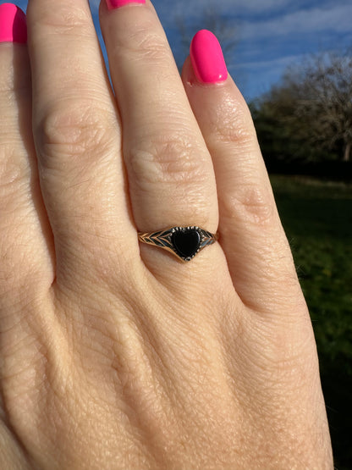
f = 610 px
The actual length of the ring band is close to 17 millimeters.
